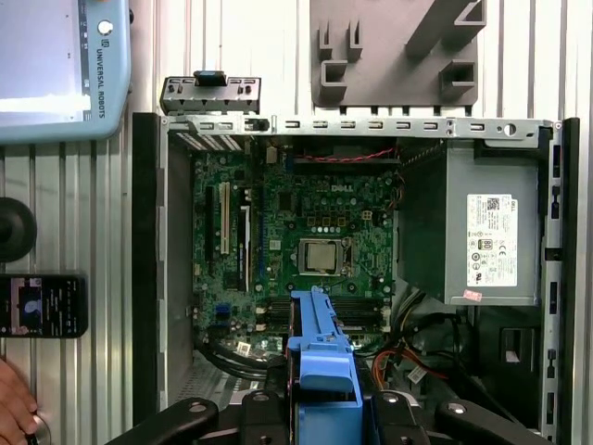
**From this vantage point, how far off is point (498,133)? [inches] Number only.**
11.4

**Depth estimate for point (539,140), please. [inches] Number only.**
11.6

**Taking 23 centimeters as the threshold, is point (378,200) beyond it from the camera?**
Yes.

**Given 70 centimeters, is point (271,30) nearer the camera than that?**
Yes.

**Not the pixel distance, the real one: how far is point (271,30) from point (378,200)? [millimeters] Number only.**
253

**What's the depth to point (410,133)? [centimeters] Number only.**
28.9

